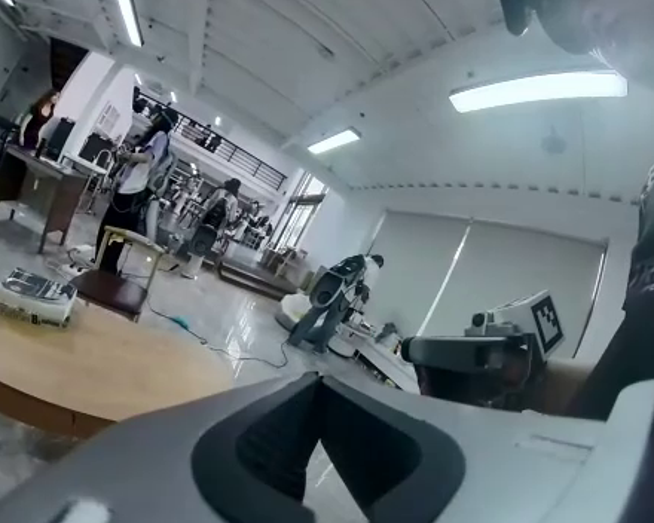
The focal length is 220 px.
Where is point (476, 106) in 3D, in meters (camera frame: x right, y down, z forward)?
(1.087, -1.126, 1.279)

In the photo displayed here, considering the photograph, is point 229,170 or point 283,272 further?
point 229,170

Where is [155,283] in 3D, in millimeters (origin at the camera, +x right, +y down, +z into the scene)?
(-1965, 240, 2173)

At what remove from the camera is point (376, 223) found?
427.3cm

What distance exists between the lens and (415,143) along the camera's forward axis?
2596 millimetres

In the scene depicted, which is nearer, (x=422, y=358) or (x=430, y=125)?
(x=422, y=358)

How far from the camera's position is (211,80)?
2857 mm

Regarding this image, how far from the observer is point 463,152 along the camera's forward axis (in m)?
2.284

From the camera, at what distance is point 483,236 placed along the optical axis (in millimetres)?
2742

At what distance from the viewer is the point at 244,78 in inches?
102.20

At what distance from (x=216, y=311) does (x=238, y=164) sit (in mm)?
5473

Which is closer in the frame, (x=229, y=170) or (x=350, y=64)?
(x=350, y=64)

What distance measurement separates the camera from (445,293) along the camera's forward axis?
9.508 ft

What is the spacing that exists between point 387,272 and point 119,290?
3581 mm

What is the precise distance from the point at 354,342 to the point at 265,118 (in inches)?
164.06

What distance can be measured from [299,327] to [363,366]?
1210mm

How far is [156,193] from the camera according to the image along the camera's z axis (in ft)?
5.377

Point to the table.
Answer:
(82, 367)
